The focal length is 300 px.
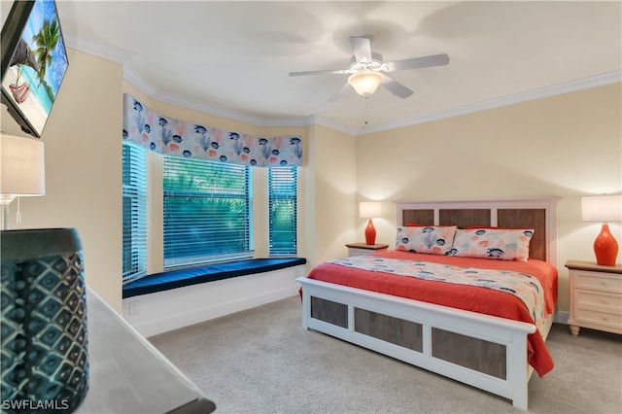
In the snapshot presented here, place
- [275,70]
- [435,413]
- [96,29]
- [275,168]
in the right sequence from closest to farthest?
[435,413] < [96,29] < [275,70] < [275,168]

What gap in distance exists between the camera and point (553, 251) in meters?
3.41

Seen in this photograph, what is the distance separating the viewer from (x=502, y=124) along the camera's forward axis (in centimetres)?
379

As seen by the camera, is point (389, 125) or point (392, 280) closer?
point (392, 280)

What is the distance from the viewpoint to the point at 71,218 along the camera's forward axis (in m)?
2.34

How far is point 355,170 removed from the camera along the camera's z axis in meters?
5.29

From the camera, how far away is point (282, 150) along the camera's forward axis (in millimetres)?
4520

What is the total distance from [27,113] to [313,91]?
8.84 feet

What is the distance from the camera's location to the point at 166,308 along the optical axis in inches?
124

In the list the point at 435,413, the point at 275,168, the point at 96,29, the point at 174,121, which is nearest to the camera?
the point at 435,413

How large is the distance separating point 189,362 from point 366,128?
4.19m

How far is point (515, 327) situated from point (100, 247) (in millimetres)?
3123

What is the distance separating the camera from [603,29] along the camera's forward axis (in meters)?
2.35

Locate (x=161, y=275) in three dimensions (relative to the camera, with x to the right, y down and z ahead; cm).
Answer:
(-169, 78, 340)

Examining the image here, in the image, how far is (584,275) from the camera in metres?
2.93

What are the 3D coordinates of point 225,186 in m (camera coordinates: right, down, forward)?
(-1.21, -0.30, 4.26)

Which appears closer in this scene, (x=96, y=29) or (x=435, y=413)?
(x=435, y=413)

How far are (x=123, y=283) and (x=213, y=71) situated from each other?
2.30 meters

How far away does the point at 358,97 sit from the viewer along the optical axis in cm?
374

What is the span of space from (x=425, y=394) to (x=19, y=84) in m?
2.77

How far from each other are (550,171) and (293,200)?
3284 millimetres

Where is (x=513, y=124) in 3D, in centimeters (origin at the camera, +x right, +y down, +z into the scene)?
(251, -102, 372)

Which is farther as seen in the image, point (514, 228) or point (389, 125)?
point (389, 125)
